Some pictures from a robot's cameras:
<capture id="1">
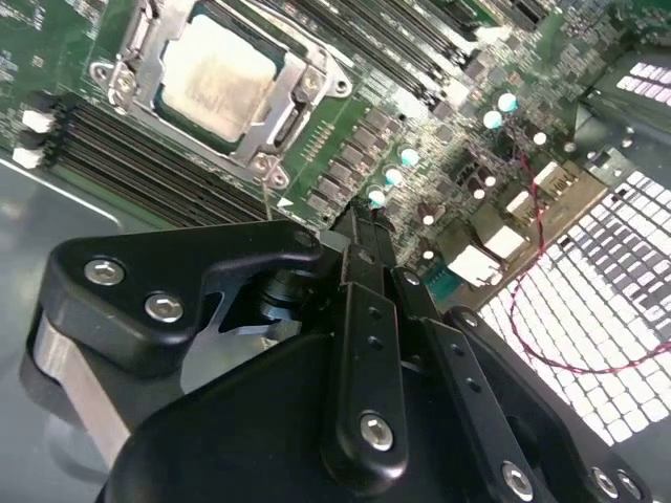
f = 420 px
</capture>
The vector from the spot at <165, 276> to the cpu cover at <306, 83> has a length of 13.6 cm.
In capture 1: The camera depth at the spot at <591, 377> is 14.6 cm.
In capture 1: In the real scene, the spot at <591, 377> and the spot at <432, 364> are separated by 9.3 cm, point to point.
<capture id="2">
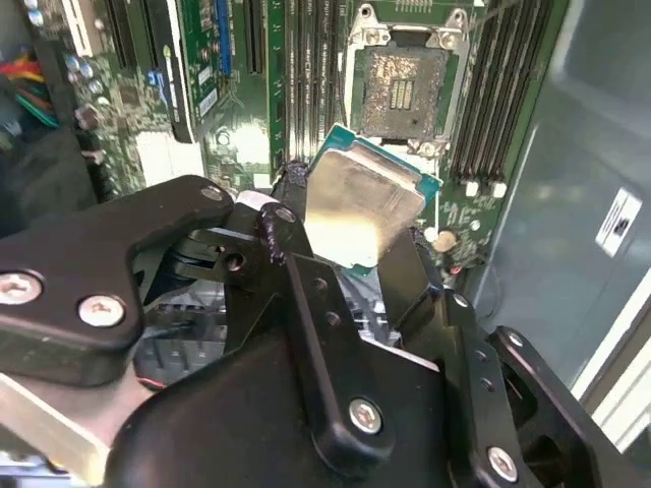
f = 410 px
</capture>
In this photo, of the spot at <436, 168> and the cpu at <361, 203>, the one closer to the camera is the cpu at <361, 203>.
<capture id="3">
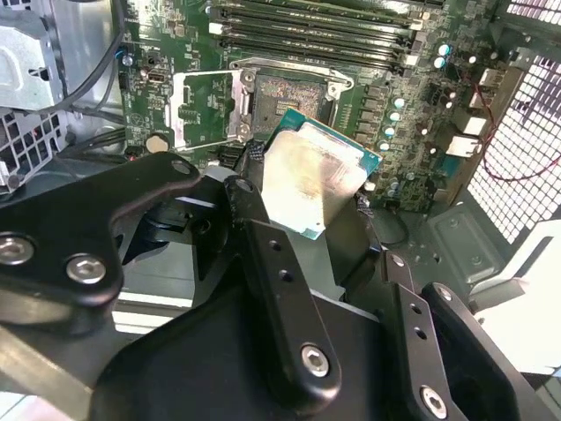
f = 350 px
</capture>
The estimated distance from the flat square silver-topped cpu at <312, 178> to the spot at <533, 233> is 15.6 cm.
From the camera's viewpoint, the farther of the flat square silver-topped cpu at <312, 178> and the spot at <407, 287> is the flat square silver-topped cpu at <312, 178>.
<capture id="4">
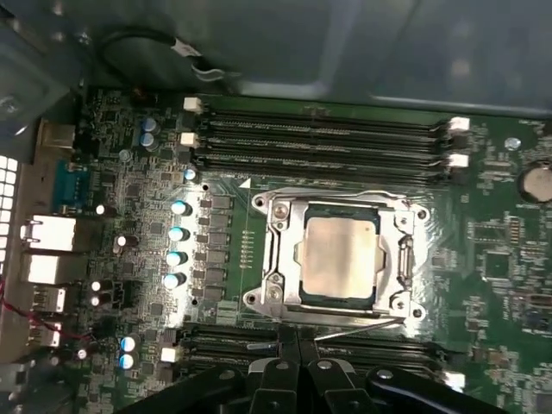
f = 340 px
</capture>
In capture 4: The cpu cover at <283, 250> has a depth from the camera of 19.0 cm.
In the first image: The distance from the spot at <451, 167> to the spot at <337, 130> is 6.1 cm.
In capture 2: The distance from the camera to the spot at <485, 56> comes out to 24.8 cm.
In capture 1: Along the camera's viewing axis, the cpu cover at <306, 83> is 18.5 cm out.
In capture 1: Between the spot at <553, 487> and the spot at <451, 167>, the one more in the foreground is the spot at <553, 487>.
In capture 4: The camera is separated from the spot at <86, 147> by 19.0 cm.
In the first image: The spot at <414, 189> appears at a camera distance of 21.7 cm.
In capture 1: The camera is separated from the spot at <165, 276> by 7.6 cm.
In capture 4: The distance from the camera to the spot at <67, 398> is 18.7 cm.
